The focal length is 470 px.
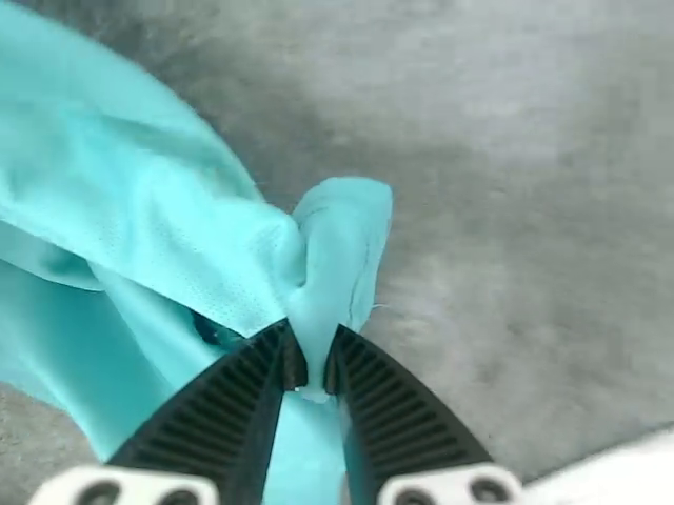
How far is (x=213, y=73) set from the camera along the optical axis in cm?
19.5

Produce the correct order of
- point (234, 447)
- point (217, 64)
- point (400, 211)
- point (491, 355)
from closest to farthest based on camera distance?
1. point (234, 447)
2. point (217, 64)
3. point (400, 211)
4. point (491, 355)

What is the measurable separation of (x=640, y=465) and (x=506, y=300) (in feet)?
0.393

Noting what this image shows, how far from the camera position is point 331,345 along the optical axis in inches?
4.93

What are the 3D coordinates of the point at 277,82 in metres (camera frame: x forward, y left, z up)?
(0.197, 0.029, 0.071)

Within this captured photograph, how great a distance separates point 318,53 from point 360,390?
14.5 cm

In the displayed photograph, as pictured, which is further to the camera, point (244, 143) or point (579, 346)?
point (579, 346)

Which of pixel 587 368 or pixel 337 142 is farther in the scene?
pixel 587 368

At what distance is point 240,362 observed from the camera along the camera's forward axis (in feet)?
0.355

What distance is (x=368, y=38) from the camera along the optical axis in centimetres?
19.4

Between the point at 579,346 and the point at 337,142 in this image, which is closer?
the point at 337,142

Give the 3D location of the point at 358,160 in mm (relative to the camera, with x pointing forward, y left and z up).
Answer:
(211, -5, 41)

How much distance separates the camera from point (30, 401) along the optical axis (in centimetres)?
23.8

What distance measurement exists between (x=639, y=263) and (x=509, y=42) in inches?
5.01

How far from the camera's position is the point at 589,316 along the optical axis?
0.244m

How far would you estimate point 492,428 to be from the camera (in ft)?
0.860

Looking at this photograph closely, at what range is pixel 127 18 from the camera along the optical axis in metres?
0.186

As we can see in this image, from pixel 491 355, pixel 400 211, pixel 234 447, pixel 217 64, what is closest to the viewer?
pixel 234 447

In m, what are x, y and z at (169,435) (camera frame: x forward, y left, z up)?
(0.085, 0.032, -0.032)

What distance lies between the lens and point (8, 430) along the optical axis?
24.3cm

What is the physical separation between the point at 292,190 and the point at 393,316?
80 millimetres

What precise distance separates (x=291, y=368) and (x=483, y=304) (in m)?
0.145

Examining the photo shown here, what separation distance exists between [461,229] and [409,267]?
31 millimetres
